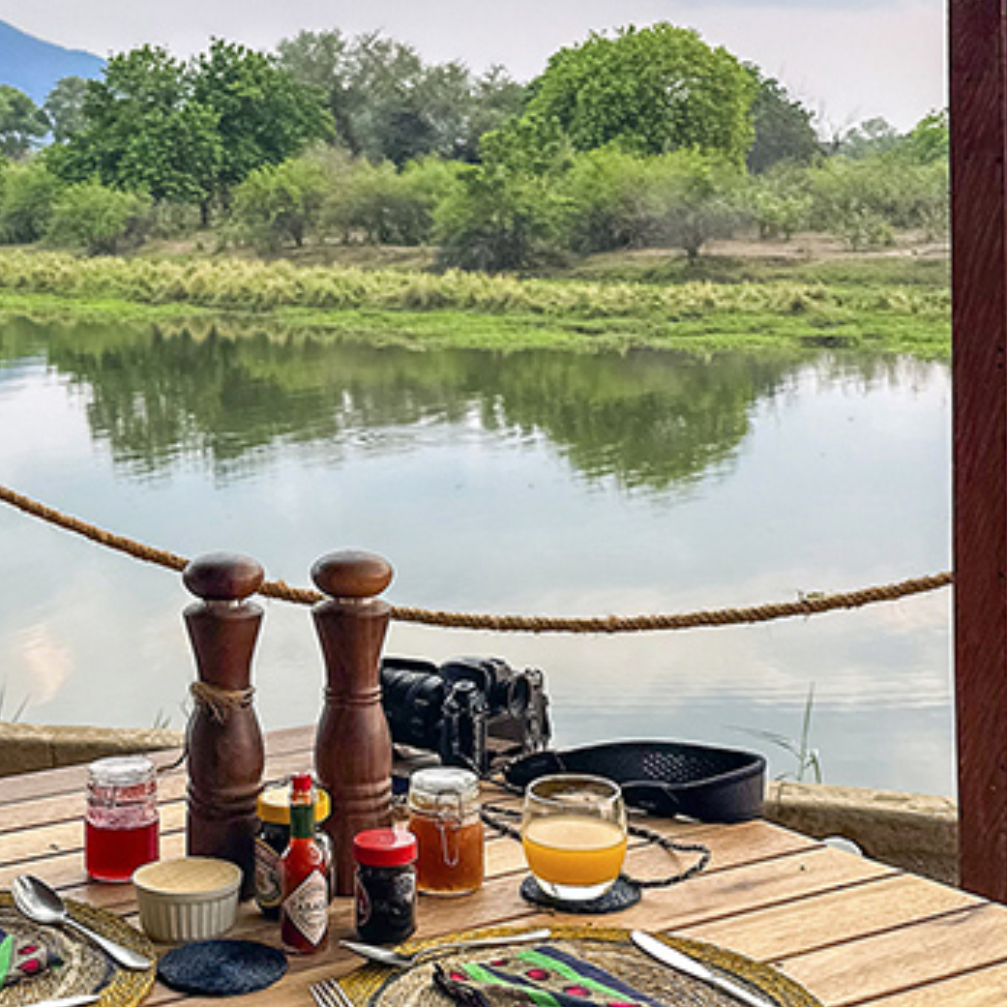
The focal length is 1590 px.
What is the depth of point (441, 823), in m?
1.312
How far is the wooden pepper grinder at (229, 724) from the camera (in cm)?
131.9
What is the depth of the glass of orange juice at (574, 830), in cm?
130.3
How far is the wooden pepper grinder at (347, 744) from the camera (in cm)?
130.6
